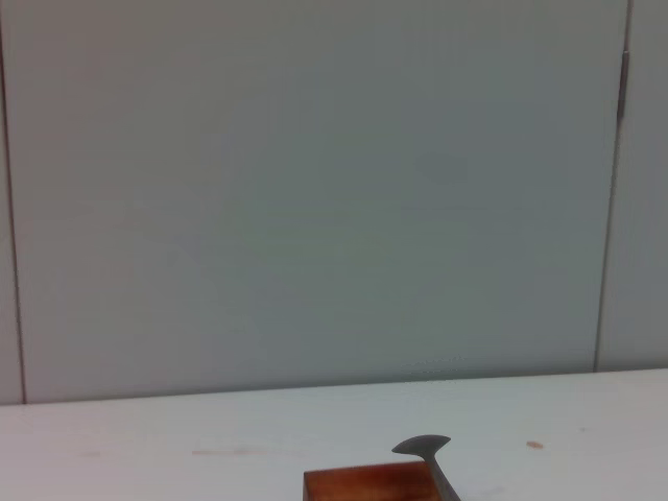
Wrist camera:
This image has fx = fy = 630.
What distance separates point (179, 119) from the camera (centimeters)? around 39.2 centimeters
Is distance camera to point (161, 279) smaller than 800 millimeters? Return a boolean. true
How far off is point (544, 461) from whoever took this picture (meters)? around 0.338 meters
